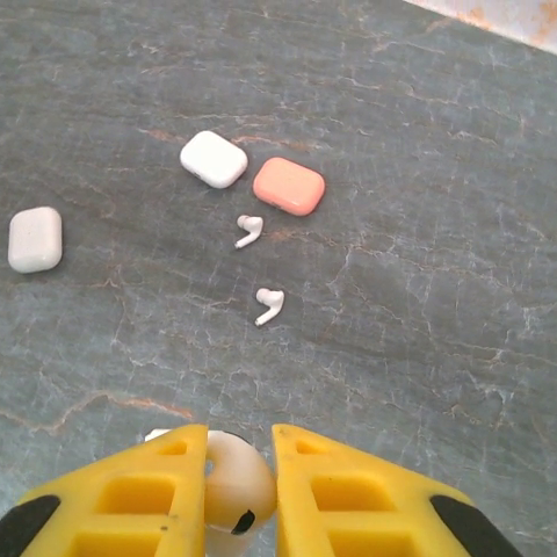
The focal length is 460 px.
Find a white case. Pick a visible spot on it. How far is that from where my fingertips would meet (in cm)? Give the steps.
Where the fingertips would meet: at (244, 445), depth ≈ 9.3 cm
White case: at (210, 157), depth ≈ 41.1 cm
Forward = object depth - fingertip depth = 41.1 - 9.3 = 31.8 cm
Right of the fingertips ≈ -2.9 cm
Down from the fingertips ≈ -14.2 cm
Total distance = sqrt(forward^2 + right^2 + down^2) = sqrt(31.8^2 + (-2.9)^2 + (-14.2)^2) = 34.9 cm
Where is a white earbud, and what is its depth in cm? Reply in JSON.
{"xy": [252, 225], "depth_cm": 39.0}
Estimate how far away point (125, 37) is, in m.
0.52
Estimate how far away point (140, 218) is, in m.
0.41
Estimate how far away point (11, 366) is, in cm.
35.9
